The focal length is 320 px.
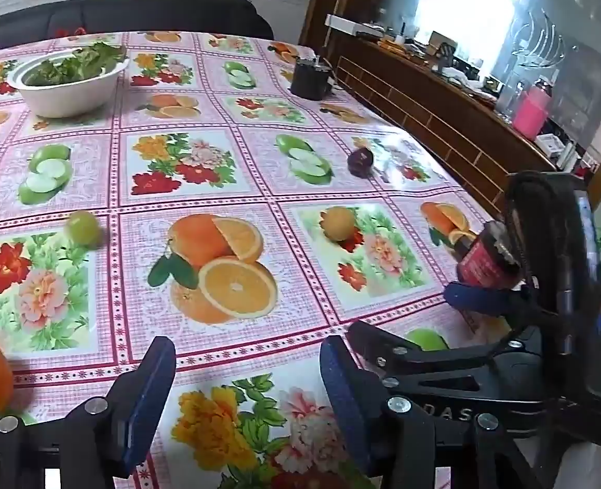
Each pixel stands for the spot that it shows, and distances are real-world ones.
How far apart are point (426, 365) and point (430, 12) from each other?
165.9 cm

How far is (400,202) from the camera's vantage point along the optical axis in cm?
28.8

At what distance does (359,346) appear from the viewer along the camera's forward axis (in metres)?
0.170

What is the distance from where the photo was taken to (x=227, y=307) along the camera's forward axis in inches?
6.53

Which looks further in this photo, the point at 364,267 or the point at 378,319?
the point at 364,267

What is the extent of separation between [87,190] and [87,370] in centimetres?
12.8

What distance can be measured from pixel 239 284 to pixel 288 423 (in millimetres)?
81

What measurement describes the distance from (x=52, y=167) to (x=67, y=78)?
117 millimetres

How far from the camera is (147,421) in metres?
0.073

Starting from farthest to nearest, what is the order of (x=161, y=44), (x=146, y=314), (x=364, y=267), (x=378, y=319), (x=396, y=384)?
(x=161, y=44) > (x=364, y=267) > (x=378, y=319) > (x=146, y=314) > (x=396, y=384)

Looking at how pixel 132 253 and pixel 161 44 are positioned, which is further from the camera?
pixel 161 44

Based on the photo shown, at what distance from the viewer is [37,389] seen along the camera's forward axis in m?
0.100

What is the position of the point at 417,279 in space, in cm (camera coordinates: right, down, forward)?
(8.9, 2.5, 22.9)

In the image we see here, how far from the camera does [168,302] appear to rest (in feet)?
0.511

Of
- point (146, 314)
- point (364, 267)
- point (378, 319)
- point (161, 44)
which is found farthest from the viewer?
point (161, 44)

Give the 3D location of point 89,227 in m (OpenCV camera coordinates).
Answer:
(-0.123, -0.011, 0.159)

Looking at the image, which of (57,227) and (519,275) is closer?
(57,227)

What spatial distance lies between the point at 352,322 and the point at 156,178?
6.51 inches

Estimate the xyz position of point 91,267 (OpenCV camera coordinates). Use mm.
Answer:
(-116, 12, 152)

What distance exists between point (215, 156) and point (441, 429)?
238 millimetres

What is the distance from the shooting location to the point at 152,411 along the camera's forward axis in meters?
0.079

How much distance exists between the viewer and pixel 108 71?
0.248 m

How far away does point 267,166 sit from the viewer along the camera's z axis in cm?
25.6
